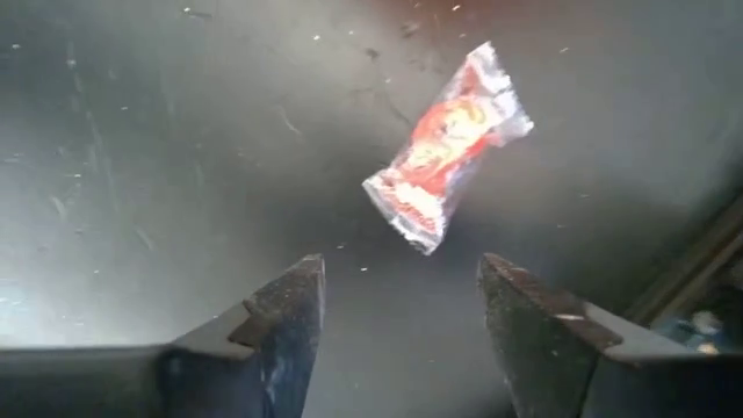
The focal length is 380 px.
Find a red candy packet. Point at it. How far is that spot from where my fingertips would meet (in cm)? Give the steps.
Where the fingertips would meet: at (407, 270), depth: about 10.9 cm
Red candy packet: at (476, 120), depth: about 14.0 cm
Ahead = object depth - fingertip depth = 14.0 - 10.9 = 3.1 cm
Right of the fingertips: about 2.9 cm
Down from the fingertips: about -5.0 cm
Total distance = sqrt(ahead^2 + right^2 + down^2) = sqrt(3.1^2 + 2.9^2 + (-5.0)^2) = 6.6 cm
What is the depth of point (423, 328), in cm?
15.8
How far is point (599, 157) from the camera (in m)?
0.15
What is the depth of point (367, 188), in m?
0.15
